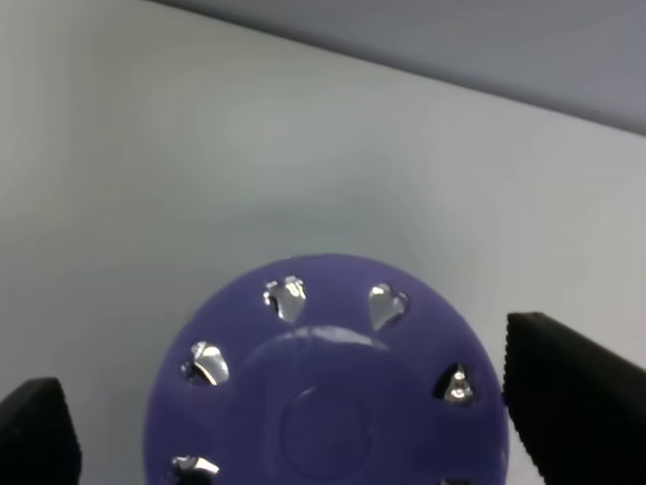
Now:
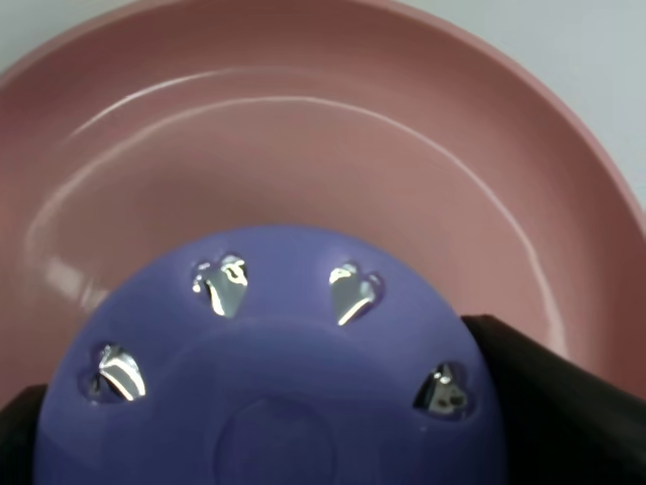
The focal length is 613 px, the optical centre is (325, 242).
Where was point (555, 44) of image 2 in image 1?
out of view
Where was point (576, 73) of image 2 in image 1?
out of view
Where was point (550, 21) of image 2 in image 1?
out of view
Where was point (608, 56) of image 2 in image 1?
out of view
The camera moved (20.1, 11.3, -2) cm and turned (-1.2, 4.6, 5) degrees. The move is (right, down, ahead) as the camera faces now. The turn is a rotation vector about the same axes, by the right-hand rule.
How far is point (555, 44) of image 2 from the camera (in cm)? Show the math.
In image 1: out of view, so can't triangulate
Depth ≈ 21.0 cm
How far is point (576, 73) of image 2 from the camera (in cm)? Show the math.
In image 1: out of view, so can't triangulate
Depth ≈ 20.8 cm
